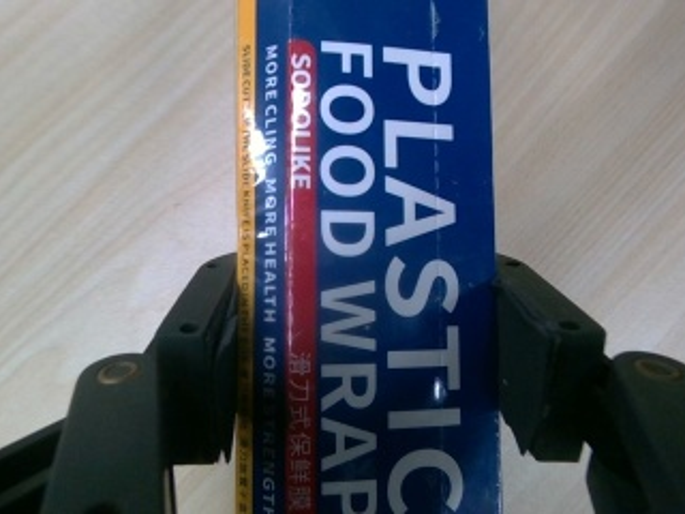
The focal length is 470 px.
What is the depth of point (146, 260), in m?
0.163
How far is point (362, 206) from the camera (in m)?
0.082
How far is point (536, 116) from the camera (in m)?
0.168
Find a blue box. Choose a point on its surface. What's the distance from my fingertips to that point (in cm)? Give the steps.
Where the fingertips would meet: pixel (354, 288), depth ≈ 11.4 cm
Blue box: pixel (373, 215), depth ≈ 8.2 cm
Forward = object depth − fingertip depth = 8.2 − 11.4 = -3.2 cm
Right of the fingertips ≈ 0.1 cm
Down from the fingertips ≈ -1.5 cm
Total distance = √(forward² + right² + down²) = √((-3.2)² + 0.1² + (-1.5)²) = 3.5 cm
